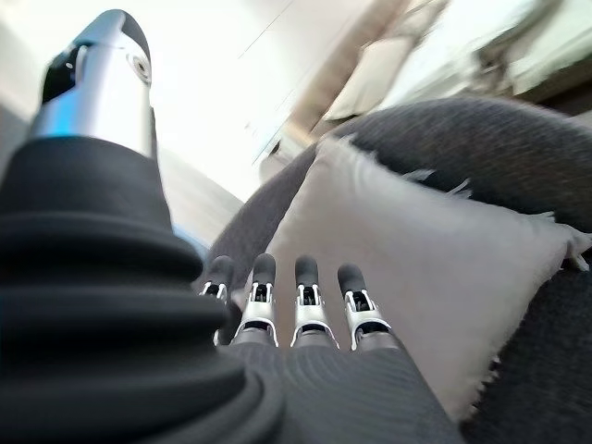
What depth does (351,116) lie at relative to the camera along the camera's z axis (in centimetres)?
193.1

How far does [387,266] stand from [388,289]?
3.0cm

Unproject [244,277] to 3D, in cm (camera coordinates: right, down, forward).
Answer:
(-5.9, 12.2, 62.8)

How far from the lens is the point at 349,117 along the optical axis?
1977mm

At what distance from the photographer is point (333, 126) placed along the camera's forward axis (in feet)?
6.681

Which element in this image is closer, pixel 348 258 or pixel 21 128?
pixel 348 258

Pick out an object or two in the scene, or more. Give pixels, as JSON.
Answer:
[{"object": "cushion", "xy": [425, 259]}]

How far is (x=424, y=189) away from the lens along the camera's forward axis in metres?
0.399

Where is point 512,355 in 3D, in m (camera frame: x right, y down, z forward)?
(0.305, 0.164, 0.337)

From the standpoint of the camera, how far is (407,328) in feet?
1.103

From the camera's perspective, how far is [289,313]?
1.380 ft

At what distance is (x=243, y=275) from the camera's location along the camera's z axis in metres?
0.628

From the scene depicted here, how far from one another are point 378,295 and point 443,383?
120 millimetres

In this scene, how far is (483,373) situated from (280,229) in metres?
0.332

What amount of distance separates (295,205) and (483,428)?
37.6 cm

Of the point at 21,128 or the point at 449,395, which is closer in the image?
the point at 449,395

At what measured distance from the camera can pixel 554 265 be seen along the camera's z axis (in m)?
0.326
